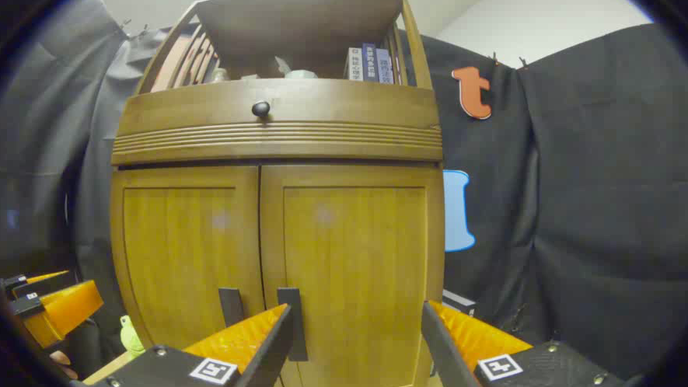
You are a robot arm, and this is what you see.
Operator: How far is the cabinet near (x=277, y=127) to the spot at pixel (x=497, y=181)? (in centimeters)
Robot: 104.8 cm
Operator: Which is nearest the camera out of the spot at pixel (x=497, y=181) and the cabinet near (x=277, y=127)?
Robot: the cabinet near (x=277, y=127)
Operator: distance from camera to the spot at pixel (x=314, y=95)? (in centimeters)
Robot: 37.2 cm
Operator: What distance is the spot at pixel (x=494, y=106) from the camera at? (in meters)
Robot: 1.019 m
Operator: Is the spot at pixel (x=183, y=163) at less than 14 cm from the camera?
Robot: no
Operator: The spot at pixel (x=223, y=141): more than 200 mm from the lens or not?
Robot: yes
